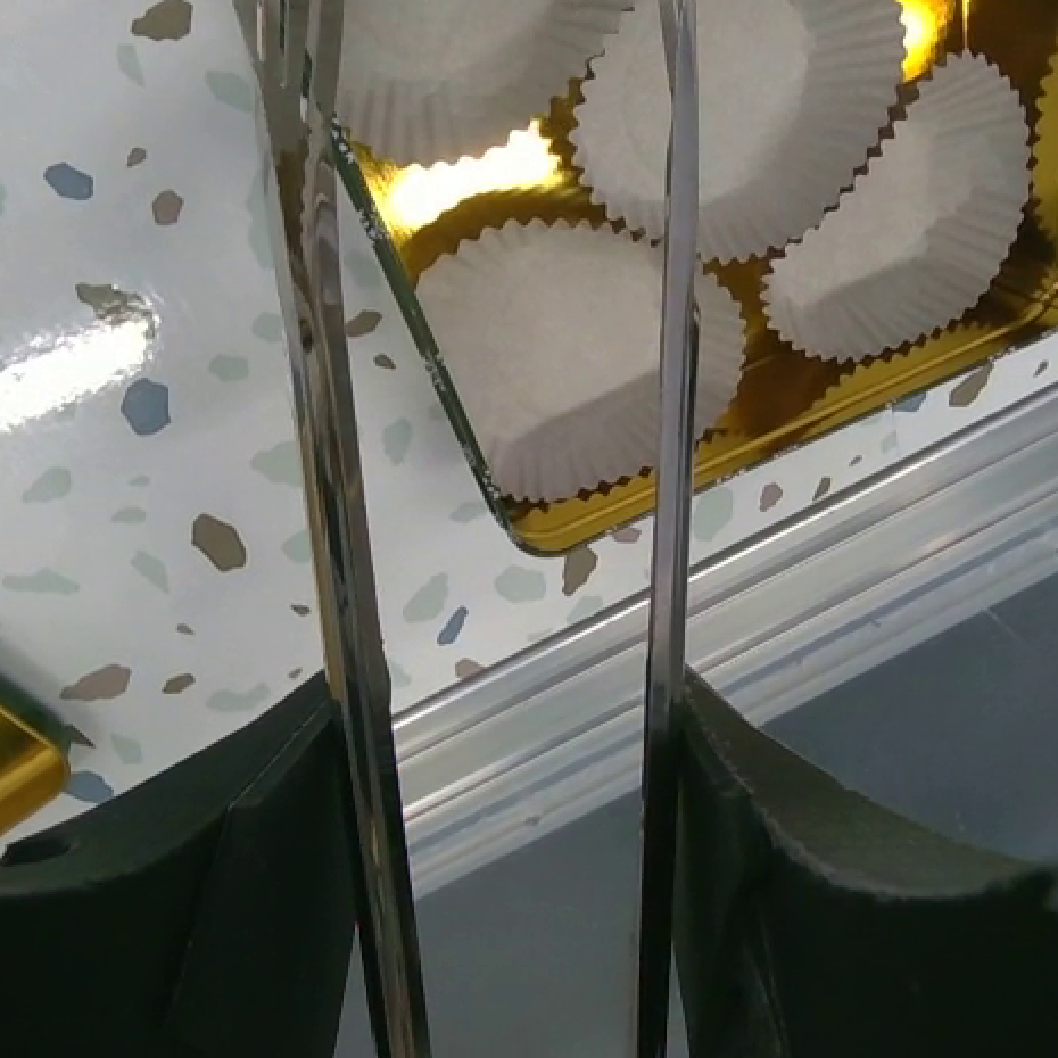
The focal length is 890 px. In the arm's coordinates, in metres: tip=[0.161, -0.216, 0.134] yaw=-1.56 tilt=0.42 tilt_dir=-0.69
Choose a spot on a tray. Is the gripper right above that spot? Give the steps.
Tray: at (1031, 17)
Where the gripper would land: (408, 393)
Gap right in the image ≈ 0.150 m
Gap up in the image ≈ 0.095 m
Image right, in the arm's axes = (cos(yaw), sin(yaw)) = (cos(-1.56), sin(-1.56)) = (0.011, -1.000)
Image up, in the arm's axes = (-sin(yaw), cos(yaw)) = (1.000, 0.011)
Move = gap right × image right + gap up × image up = 0.150 × (0.011, -1.000) + 0.095 × (1.000, 0.011) = (0.097, -0.149) m
Goal = tip + move = (0.161, -0.216) + (0.097, -0.149) = (0.258, -0.365) m
Distance to move = √(0.097² + (-0.149)²) = 0.178 m
Lined up (within 0.02 m)? 0.178 ≥ 0.02, so no
